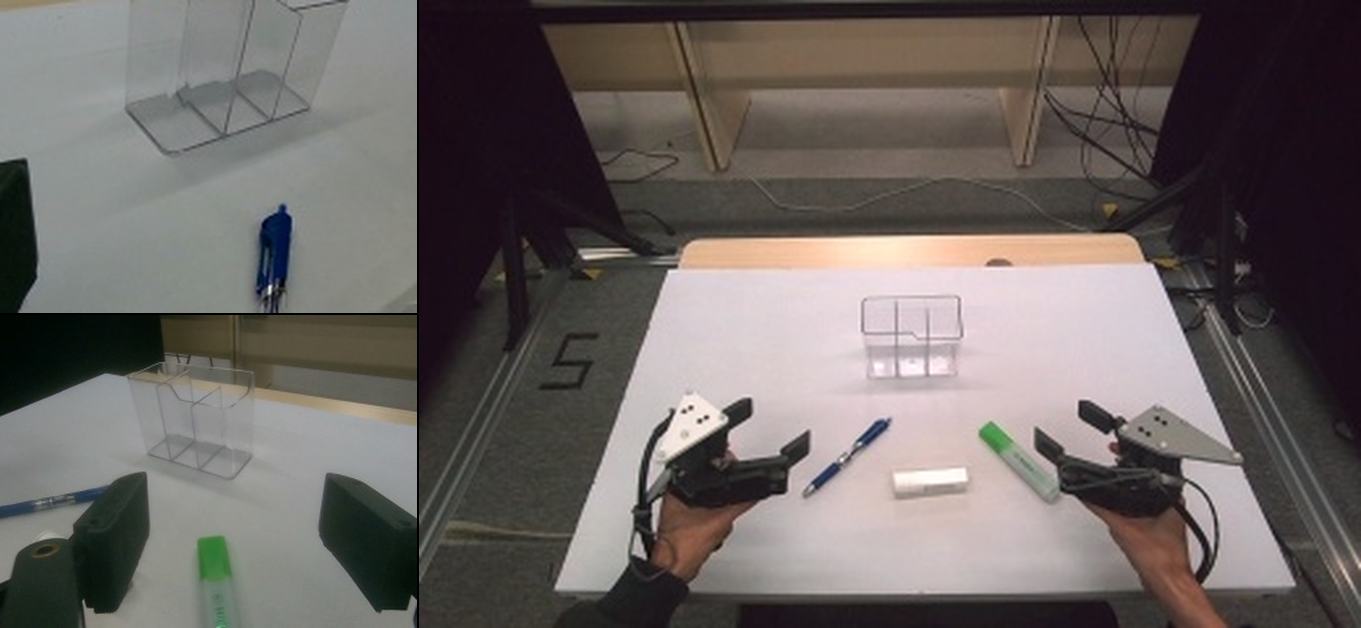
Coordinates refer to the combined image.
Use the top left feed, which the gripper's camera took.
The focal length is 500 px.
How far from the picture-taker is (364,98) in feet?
1.295

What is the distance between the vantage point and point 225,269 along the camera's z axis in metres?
0.247

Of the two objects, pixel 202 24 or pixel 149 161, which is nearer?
pixel 202 24

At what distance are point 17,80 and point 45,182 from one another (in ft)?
0.339

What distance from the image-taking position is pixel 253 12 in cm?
26.7

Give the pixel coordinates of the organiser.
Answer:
[232,43]

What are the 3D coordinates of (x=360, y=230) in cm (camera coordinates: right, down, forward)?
(8.5, 4.1, 28.1)

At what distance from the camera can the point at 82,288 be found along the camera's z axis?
0.742ft

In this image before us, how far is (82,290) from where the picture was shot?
22.5cm

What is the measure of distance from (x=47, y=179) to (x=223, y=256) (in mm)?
105

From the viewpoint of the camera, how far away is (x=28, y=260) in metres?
0.084

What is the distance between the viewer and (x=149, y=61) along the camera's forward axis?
0.285 m

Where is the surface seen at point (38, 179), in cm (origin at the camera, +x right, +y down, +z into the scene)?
(-9.3, 1.3, 27.4)

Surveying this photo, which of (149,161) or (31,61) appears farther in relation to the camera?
(31,61)

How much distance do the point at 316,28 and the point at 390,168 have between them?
103mm

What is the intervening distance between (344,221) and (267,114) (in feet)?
0.291

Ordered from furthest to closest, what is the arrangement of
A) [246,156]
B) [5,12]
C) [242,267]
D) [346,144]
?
1. [5,12]
2. [346,144]
3. [246,156]
4. [242,267]

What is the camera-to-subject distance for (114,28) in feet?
1.371
